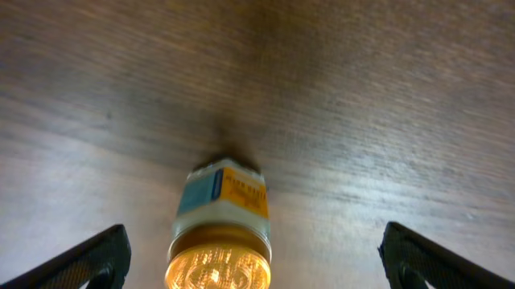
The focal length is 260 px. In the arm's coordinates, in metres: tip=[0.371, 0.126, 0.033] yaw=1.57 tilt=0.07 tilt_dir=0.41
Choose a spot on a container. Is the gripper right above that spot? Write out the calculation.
Container: at (220, 249)
Going straight down, the gripper lands at: (255, 237)
Offset right in the picture ≈ -0.012 m
Offset up in the picture ≈ 0.001 m
Picture right, in the arm's axes = (cos(yaw), sin(yaw)) = (cos(1.57), sin(1.57)) = (0.001, 1.000)
Picture up, in the arm's axes = (-sin(yaw), cos(yaw)) = (-1.000, 0.001)
Move = offset right × picture right + offset up × picture up = -0.012 × (0.001, 1.000) + 0.001 × (-1.000, 0.001) = (-0.001, -0.012) m
Goal = tip + move = (0.371, 0.126) + (-0.001, -0.012) = (0.370, 0.114) m
Length of the move = √((-0.001)² + (-0.012)²) = 0.012 m
Lined up (within 0.02 m)? 0.012 < 0.02, so yes
